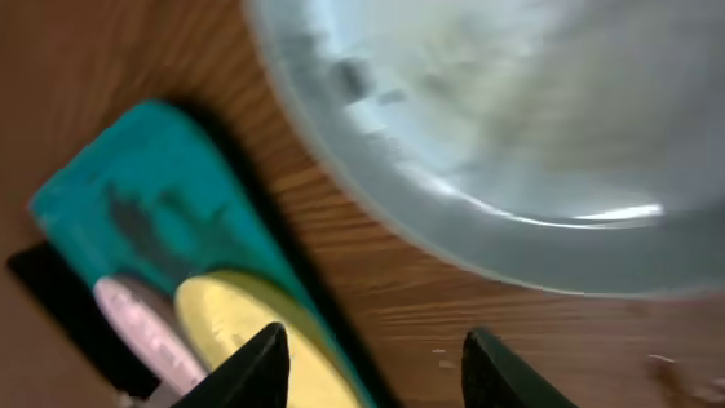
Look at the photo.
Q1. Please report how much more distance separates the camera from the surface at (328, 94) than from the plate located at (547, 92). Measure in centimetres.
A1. Around 5.0 centimetres

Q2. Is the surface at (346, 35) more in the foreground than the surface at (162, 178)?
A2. Yes

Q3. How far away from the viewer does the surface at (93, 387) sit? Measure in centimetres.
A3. Around 87.0 centimetres

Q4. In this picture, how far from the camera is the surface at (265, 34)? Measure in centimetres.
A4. Around 18.0 centimetres

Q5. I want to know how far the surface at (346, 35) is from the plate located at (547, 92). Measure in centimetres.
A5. Around 7.5 centimetres

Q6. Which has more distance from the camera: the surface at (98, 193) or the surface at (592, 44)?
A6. The surface at (98, 193)

